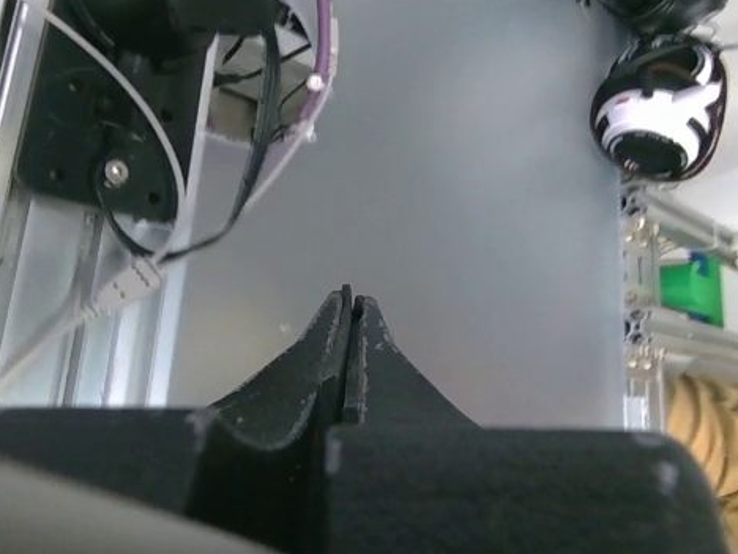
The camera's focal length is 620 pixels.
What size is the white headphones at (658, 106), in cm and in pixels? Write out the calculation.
Actual size ~ 12.9 cm
Endpoints: (658, 38), (658, 180)
Size in pixels = 180 - 38 = 142 px
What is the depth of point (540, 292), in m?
0.474
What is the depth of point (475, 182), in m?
0.441
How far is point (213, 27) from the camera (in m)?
0.211
